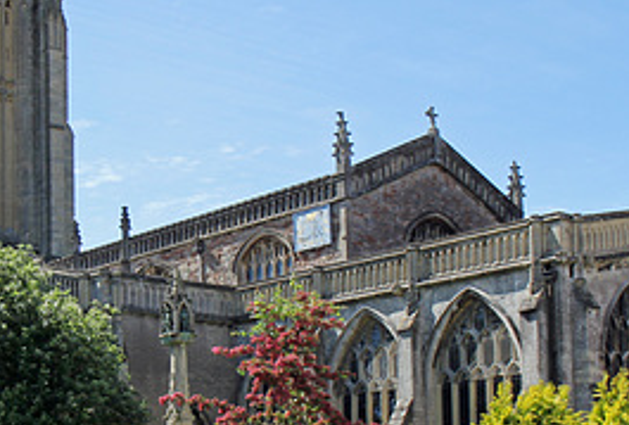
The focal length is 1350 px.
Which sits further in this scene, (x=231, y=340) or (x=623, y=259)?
(x=231, y=340)

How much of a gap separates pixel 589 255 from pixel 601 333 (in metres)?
1.73

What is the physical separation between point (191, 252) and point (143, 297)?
37.2 ft

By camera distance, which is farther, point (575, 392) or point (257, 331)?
point (575, 392)

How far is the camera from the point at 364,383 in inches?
1341

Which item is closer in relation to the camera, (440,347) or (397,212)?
(440,347)

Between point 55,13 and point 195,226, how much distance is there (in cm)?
1930

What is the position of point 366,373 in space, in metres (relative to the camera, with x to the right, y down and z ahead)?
(1.31, 4.08, 34.09)

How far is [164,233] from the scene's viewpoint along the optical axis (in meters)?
48.9

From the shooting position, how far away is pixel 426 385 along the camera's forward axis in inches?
1256

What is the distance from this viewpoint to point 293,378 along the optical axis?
71.4ft

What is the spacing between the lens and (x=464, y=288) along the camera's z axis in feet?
103

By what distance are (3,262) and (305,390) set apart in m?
12.3

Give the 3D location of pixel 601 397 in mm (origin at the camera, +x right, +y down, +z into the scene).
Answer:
(4983, 3223, 23643)

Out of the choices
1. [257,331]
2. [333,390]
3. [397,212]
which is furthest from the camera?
[397,212]

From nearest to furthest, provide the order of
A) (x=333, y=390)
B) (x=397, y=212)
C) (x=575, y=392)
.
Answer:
(x=575, y=392), (x=333, y=390), (x=397, y=212)

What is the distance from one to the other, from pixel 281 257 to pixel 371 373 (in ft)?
33.2

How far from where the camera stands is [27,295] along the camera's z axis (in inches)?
1213

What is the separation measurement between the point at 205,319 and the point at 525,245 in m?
10.7

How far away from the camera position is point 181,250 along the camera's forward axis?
47613mm

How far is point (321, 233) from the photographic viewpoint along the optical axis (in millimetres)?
41282

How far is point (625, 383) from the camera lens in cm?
2353

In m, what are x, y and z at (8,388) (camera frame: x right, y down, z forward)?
(-6.86, 3.93, 29.80)
